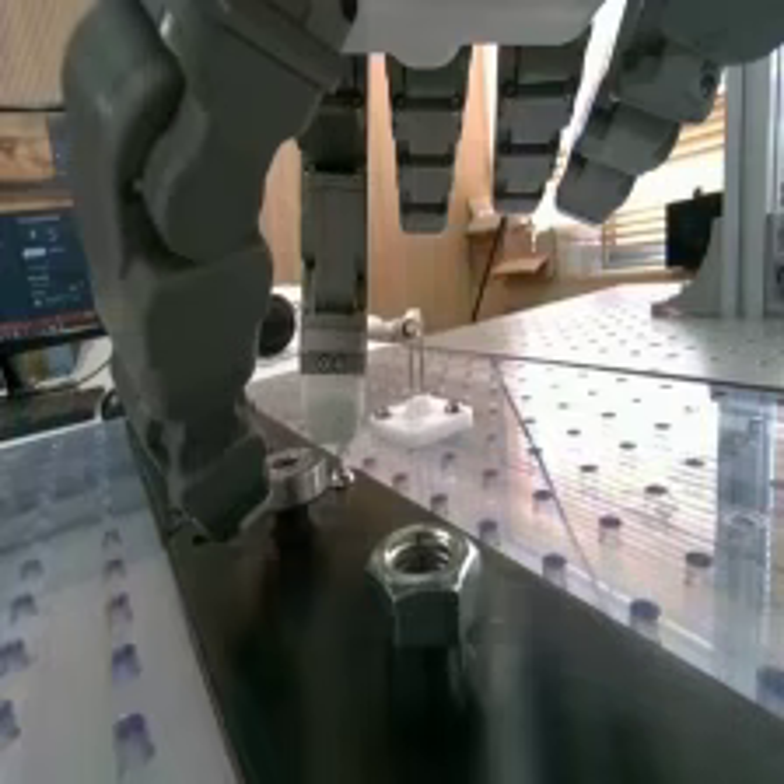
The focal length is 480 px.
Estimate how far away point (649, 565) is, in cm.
12.0
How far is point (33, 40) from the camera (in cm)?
194.7
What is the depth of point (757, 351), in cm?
28.3
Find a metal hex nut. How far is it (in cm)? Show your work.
Position in the image: (435, 579)
Edges: (379, 586), (477, 586)
Size in pixels = 477 − 379 = 98 px
Actual size ≈ 1.7 cm
Depth = focal length × actual size / size in pixels = 480 × 1.7 / 98 = 8.3 cm
